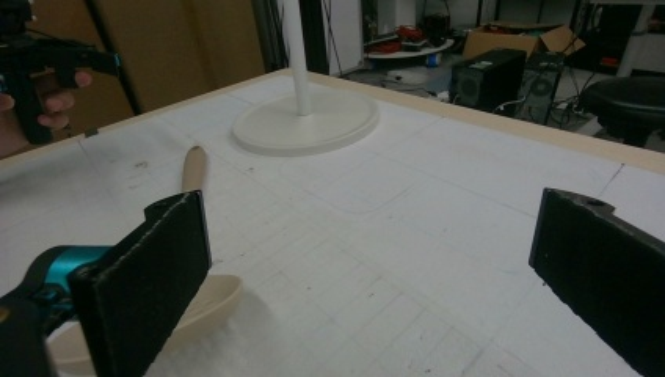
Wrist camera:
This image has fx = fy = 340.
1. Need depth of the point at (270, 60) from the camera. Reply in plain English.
From the viewpoint of this photo, the point at (270, 60) is 7.4 ft away.
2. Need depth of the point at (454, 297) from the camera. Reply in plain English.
From the viewpoint of this photo, the point at (454, 297) is 0.7 ft away.
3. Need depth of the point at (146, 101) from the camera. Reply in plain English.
From the viewpoint of this photo, the point at (146, 101) is 5.8 ft away.
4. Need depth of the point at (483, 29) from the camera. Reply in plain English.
From the viewpoint of this photo, the point at (483, 29) is 8.0 ft away.
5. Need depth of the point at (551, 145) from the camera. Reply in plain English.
From the viewpoint of this photo, the point at (551, 145) is 1.2 ft away.
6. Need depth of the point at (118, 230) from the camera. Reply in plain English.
From the viewpoint of this photo, the point at (118, 230) is 1.1 ft away.
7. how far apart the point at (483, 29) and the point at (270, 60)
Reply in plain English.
The real-world distance between the point at (483, 29) and the point at (270, 60) is approximately 5.0 ft.
